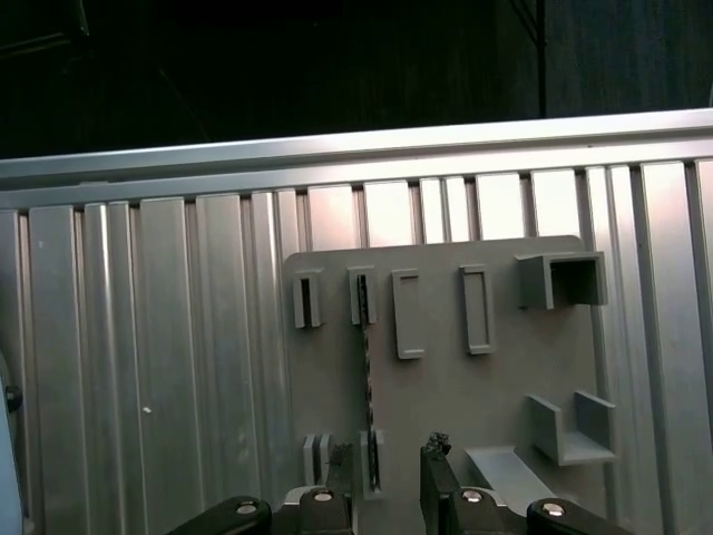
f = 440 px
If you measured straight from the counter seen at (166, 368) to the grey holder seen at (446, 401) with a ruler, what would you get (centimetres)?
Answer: about 19.5 centimeters
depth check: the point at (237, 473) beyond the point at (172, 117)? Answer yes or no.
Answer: no
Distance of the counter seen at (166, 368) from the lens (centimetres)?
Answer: about 30.6 centimeters
